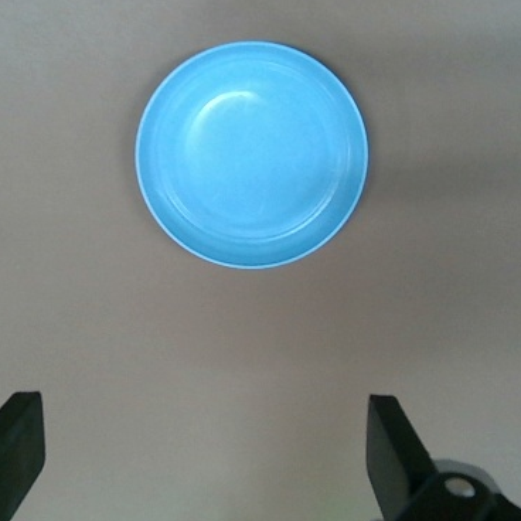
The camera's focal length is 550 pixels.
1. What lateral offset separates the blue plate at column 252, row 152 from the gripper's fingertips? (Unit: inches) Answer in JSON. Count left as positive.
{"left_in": -0.8}
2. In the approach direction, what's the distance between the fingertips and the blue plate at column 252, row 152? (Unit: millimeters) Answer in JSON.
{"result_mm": 337}
